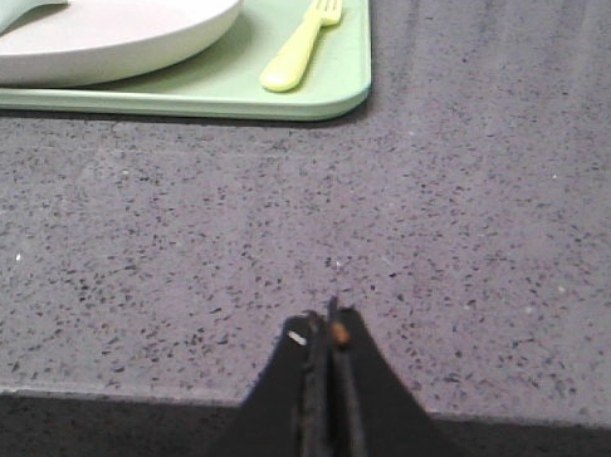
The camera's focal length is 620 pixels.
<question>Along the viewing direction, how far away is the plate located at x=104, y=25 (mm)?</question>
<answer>411 millimetres.</answer>
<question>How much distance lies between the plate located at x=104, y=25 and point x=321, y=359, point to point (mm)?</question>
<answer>377 millimetres.</answer>
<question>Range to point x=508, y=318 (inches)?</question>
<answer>7.9 inches.</answer>
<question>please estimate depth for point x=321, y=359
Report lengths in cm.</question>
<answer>9.6 centimetres.</answer>
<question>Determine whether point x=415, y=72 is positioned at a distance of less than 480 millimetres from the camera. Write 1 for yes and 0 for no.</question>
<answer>1</answer>
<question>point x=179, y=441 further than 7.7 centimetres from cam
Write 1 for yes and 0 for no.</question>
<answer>1</answer>
